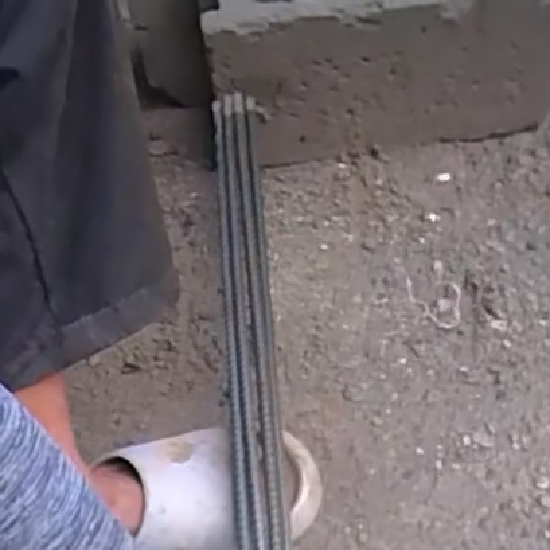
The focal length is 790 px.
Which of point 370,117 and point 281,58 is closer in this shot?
point 281,58

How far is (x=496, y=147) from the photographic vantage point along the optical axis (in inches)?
35.73

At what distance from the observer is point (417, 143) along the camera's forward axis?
87.5 cm

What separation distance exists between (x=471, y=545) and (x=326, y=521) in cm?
12.0

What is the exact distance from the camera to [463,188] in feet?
2.792

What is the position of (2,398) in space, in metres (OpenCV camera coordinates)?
(-0.113, 0.052, 0.333)

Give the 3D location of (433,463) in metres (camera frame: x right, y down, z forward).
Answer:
(0.138, 0.163, 0.679)

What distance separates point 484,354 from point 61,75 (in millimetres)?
470

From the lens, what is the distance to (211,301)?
789 mm

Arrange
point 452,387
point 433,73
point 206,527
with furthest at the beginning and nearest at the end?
point 433,73 > point 452,387 > point 206,527

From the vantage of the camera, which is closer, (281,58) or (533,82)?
(281,58)

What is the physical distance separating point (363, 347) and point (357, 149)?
247 millimetres

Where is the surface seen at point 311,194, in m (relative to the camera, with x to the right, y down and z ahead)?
(0.040, -0.088, 0.867)

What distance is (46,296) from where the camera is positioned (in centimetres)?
49.0

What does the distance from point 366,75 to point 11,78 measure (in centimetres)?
48.1

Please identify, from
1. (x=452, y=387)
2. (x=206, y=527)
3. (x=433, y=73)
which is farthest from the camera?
(x=433, y=73)

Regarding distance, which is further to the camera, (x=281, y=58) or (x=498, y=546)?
(x=281, y=58)

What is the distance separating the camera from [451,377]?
0.724 metres

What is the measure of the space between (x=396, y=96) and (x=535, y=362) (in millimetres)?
307

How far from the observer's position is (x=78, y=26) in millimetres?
419

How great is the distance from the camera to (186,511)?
0.593 metres

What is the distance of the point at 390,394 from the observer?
0.718 m

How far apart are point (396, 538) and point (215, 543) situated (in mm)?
151
